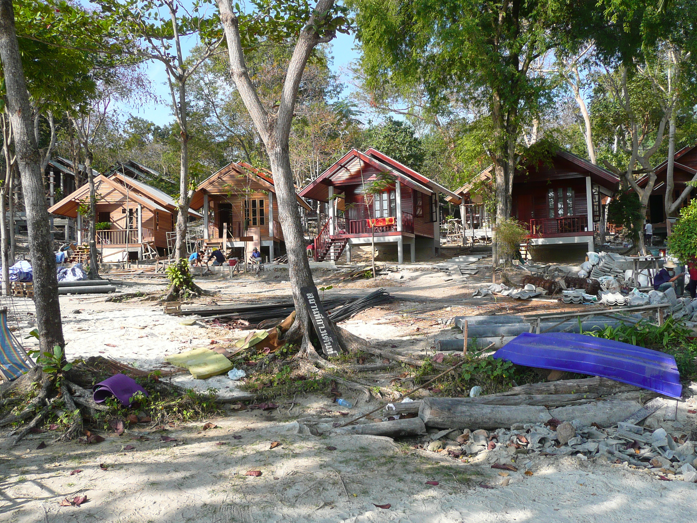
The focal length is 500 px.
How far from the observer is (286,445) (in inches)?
181

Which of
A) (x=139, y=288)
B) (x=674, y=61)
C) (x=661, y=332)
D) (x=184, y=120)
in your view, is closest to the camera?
(x=661, y=332)

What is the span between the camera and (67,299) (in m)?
14.3

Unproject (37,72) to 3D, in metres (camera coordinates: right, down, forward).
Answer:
(-4.79, -2.92, 7.81)

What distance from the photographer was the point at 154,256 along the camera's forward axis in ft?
89.5

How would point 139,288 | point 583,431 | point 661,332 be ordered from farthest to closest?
point 139,288
point 661,332
point 583,431

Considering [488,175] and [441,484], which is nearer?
[441,484]

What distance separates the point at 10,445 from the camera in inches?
179

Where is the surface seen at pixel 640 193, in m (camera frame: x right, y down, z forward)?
(13.15, -3.05, 22.05)

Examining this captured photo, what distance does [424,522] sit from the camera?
3317mm

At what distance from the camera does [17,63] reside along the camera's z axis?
5377mm

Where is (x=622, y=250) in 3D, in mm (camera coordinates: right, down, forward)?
(13626, -529, 24378)

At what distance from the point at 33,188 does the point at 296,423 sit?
3743 mm

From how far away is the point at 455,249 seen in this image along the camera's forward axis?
29.1 m

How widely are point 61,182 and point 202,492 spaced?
1545 inches

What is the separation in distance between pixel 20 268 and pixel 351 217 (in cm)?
1436

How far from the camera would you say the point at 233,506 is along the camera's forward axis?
137 inches

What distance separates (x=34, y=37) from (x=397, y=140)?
29.4m

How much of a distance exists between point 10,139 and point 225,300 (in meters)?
7.97

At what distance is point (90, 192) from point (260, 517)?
18.8 metres

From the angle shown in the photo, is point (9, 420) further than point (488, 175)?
No

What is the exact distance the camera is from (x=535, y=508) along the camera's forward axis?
11.5 ft

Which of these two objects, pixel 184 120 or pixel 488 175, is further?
pixel 488 175
